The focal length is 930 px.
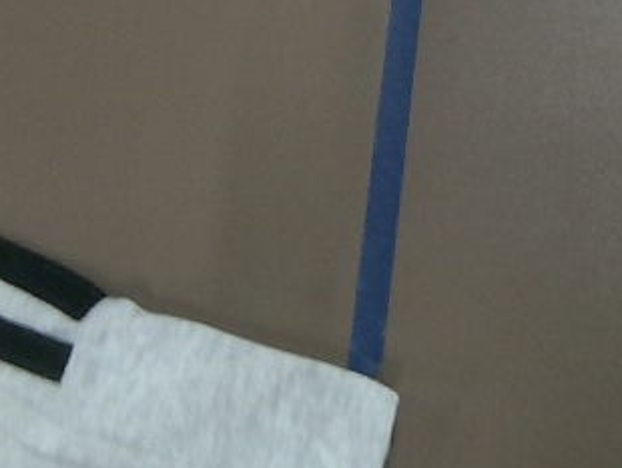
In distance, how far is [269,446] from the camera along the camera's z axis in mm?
271

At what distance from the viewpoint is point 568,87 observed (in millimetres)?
273

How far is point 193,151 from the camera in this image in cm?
30.0

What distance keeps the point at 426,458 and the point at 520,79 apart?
115mm

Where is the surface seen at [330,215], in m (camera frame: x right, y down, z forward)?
(0.006, -0.006, 0.283)

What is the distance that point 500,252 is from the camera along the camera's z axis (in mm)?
267

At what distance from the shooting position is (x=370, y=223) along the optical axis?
280 millimetres

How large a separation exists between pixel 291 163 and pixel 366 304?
0.166 ft

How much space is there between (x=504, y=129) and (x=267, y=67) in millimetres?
80

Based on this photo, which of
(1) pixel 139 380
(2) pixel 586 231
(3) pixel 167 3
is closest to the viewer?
(2) pixel 586 231

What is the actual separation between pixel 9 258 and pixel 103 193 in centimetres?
3.5

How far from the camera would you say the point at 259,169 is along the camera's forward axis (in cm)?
29.3

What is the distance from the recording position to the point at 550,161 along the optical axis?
0.27 m

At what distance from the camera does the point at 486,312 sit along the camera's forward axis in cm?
26.4

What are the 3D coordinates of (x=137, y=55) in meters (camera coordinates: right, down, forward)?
(-0.057, -0.059, 0.314)

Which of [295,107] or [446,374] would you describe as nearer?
[446,374]

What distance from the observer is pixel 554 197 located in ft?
0.87

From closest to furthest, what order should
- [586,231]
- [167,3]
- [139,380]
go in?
[586,231] < [139,380] < [167,3]

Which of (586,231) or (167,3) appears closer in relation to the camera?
(586,231)

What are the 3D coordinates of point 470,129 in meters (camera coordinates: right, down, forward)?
(0.048, -0.032, 0.278)

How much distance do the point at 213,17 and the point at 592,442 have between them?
179 mm

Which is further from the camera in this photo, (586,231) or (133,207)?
(133,207)

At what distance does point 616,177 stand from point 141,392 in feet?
0.50
